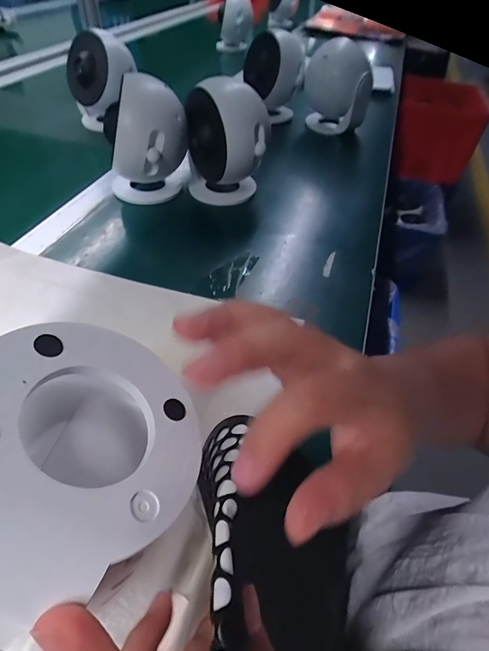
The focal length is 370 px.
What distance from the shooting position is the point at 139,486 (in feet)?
0.45

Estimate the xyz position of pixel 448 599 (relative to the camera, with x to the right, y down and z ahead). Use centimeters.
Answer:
(10.9, 14.7, 19.9)

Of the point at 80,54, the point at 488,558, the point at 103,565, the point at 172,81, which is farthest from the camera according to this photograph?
the point at 172,81

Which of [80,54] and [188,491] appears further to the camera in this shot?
[80,54]

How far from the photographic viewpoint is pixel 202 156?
0.47 meters

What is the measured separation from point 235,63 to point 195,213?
2.591ft

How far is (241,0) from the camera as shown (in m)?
0.91

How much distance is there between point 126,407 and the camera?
6.67 inches

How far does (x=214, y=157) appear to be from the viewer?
17.55 inches

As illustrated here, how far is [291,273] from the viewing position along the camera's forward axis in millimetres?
402

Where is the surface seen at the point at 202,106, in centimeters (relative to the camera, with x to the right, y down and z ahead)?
(-4.8, -25.1, 42.5)

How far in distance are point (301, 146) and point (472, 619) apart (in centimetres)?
64.8

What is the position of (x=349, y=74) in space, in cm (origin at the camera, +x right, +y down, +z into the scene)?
(16.3, -39.1, 57.7)

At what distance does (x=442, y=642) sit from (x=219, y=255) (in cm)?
41.1

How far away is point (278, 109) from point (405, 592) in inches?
29.32

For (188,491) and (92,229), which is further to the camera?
(92,229)

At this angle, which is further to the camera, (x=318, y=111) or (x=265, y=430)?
(x=318, y=111)

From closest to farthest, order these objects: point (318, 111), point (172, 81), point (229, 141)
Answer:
point (229, 141) → point (318, 111) → point (172, 81)

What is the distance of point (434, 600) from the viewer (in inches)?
8.04

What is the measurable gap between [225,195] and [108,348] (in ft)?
1.24

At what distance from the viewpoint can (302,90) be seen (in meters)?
0.64

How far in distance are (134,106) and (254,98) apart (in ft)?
0.44

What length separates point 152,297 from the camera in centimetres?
36.4
